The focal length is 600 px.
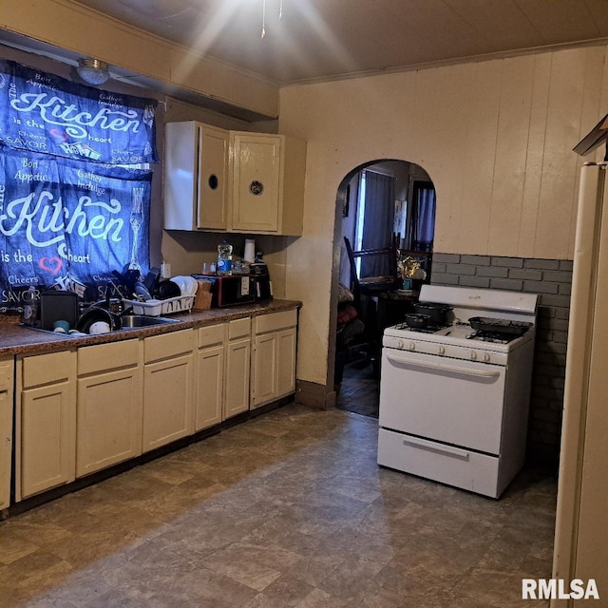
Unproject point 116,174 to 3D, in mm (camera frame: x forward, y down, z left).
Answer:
(3869, -842, 1219)

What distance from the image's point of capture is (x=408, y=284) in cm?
571

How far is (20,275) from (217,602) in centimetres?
212

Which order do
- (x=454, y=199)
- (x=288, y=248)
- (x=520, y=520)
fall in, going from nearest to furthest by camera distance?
(x=520, y=520) → (x=454, y=199) → (x=288, y=248)

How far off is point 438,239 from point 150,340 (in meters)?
2.01

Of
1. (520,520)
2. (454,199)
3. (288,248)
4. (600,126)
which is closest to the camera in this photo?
(600,126)

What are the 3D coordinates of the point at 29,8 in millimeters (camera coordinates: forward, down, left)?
(2949, -1465, 1357)

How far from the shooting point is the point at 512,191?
3768 mm

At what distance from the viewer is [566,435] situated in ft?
5.99

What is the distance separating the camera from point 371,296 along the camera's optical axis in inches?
249

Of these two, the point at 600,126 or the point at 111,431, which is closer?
the point at 600,126

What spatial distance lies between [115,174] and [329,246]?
5.38ft

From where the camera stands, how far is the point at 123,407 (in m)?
3.25

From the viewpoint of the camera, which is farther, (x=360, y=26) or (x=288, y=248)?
(x=288, y=248)

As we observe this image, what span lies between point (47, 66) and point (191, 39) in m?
0.85

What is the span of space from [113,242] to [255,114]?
5.10 feet

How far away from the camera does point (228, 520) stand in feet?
9.46

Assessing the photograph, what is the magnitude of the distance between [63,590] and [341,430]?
2.27m

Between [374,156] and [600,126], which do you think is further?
[374,156]

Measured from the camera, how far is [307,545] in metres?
2.69

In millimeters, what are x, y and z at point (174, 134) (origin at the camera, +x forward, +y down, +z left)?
(4105, -1169, 894)

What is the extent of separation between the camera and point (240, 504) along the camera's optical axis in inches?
120

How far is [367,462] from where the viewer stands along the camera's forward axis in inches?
145
